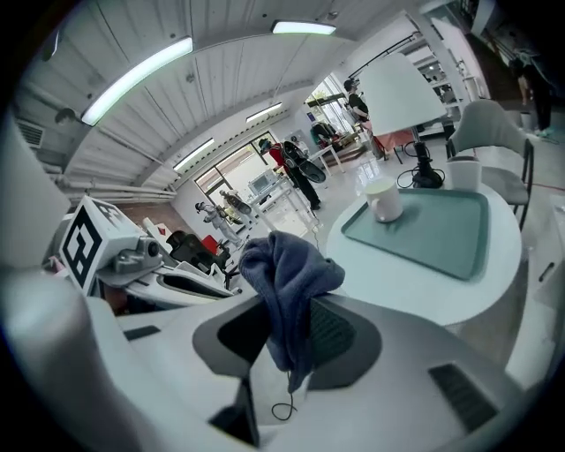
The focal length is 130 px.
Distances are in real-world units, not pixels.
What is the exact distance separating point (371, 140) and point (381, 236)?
2.747 metres

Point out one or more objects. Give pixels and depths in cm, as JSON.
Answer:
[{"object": "mug", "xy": [381, 199], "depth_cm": 26.1}, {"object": "blue-grey cloth", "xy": [285, 274], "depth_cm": 9.4}]

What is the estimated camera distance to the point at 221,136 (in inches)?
126.68

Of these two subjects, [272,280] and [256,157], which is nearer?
[272,280]

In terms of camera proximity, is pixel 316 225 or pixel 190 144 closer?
pixel 316 225

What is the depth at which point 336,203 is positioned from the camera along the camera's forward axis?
203.0cm

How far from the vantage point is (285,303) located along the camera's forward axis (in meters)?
0.085

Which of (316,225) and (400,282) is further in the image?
(316,225)

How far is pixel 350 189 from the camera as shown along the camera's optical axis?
6.911ft

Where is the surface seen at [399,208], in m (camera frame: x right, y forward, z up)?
(0.275, 0.265, 0.040)

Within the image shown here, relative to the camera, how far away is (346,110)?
2000 millimetres

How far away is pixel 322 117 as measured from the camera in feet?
13.964

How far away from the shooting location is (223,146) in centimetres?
385.1

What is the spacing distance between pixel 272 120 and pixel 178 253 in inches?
192.03

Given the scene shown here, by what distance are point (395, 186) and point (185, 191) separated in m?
5.139

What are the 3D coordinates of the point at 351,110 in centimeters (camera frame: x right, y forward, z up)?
(125.9, 192.7, 218.8)

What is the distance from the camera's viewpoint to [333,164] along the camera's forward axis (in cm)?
367.0

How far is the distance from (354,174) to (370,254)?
282.0 centimetres
